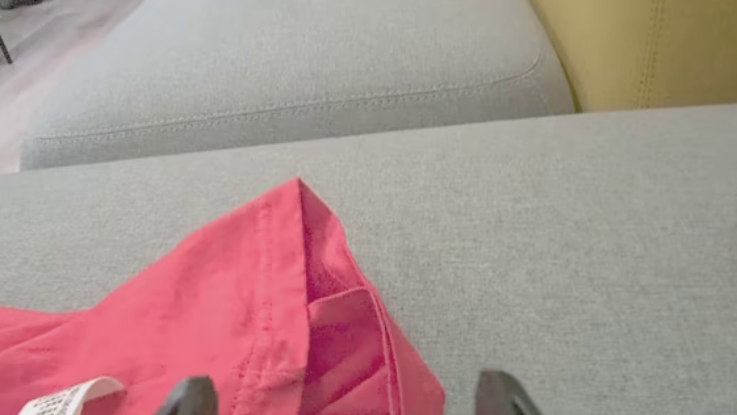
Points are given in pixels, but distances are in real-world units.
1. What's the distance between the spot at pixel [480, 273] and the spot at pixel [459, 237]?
About 1.2 inches
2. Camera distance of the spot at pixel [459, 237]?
About 12.1 inches
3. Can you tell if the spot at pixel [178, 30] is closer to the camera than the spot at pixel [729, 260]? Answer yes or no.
No
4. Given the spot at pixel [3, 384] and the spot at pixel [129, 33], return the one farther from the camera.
The spot at pixel [129, 33]
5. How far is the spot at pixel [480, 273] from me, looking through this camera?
About 11.1 inches
